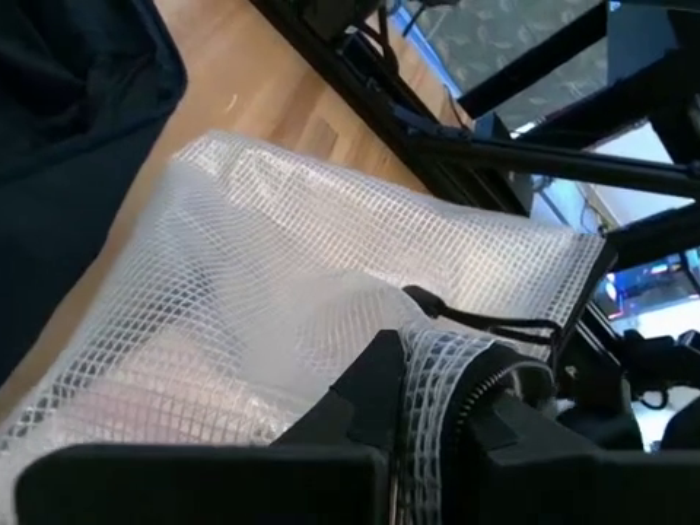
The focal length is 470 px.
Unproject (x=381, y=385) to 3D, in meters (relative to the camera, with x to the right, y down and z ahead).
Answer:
(0.005, 0.019, 0.074)

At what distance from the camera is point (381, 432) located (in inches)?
2.36

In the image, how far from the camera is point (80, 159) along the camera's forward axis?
8.18 inches

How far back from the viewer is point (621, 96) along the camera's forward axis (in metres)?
0.778

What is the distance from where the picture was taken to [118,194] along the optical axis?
0.723ft

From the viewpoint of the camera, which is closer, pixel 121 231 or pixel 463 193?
pixel 121 231

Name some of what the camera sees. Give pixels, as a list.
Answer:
- mesh pouch (309,277)

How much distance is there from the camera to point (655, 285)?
9.751 feet

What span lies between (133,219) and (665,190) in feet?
1.532

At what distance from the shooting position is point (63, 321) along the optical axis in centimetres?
22.5

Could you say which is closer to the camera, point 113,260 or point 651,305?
point 113,260

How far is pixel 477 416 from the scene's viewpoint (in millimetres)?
64

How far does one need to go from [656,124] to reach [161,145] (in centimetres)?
82.3

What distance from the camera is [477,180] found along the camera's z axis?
0.552m

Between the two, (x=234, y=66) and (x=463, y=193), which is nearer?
(x=234, y=66)

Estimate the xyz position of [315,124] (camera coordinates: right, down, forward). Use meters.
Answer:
(-0.030, -0.121, 0.415)

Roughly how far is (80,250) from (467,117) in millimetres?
541

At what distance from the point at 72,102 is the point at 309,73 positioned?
0.797 ft
